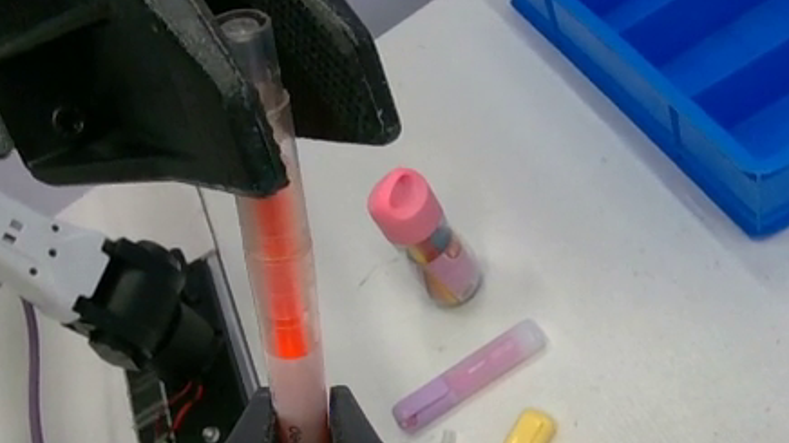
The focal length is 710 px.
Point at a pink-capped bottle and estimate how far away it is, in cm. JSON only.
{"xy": [406, 212], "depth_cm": 44.5}
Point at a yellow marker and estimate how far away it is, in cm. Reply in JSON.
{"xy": [531, 436], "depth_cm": 45.1}
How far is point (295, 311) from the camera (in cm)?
11.9
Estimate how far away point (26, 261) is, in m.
0.479
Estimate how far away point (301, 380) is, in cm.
12.3
